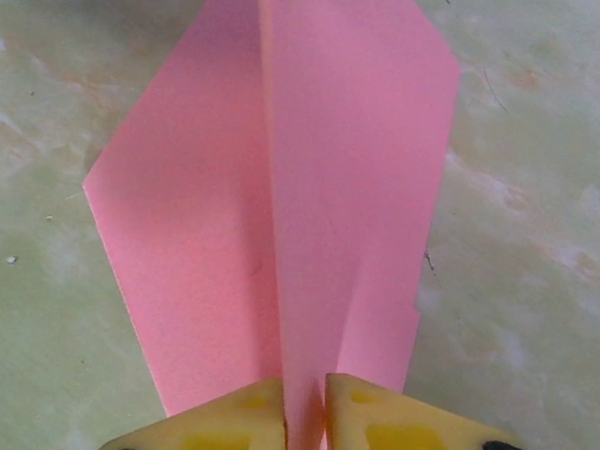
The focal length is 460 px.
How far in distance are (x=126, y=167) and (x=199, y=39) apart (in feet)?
0.18

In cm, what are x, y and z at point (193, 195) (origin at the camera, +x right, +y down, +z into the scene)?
(-3.1, -0.9, 13.4)

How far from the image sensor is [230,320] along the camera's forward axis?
0.12 m

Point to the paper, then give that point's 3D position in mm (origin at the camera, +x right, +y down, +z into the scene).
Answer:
[357, 147], at (19, -25, 149)

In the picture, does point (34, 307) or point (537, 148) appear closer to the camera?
point (34, 307)

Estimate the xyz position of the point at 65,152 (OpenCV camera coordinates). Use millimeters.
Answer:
(-68, -21, 133)

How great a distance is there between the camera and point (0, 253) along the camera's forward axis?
11.8cm

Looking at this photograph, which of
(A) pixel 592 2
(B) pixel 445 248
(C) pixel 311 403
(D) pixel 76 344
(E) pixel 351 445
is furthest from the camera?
(A) pixel 592 2

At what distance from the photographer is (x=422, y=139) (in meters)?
0.16

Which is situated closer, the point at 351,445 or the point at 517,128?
the point at 351,445

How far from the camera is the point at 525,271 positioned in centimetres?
14.2

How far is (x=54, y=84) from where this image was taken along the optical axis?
0.14 m

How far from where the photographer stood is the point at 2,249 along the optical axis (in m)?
0.12

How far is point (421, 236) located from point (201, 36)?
0.335 feet

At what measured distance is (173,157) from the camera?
0.14m

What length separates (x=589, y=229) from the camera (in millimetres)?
153

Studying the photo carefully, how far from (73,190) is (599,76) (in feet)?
0.67

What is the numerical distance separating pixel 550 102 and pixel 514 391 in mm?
114
